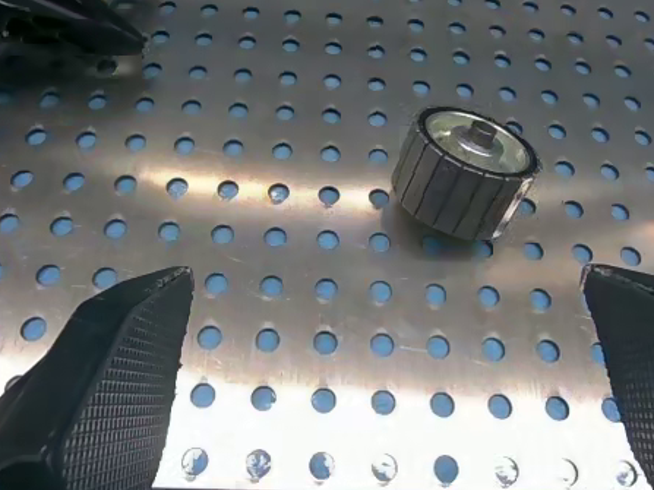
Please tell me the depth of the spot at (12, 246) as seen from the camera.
0.167 metres
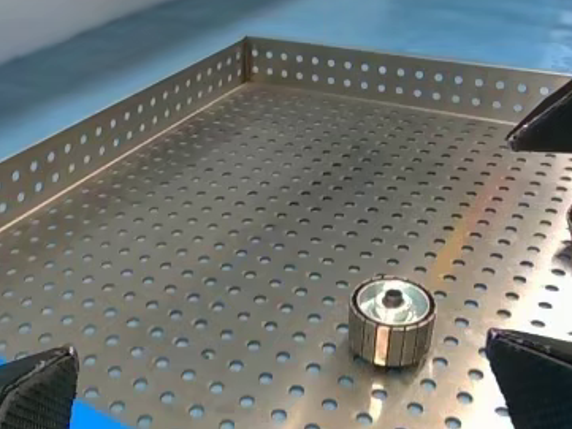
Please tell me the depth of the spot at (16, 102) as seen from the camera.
0.562 metres
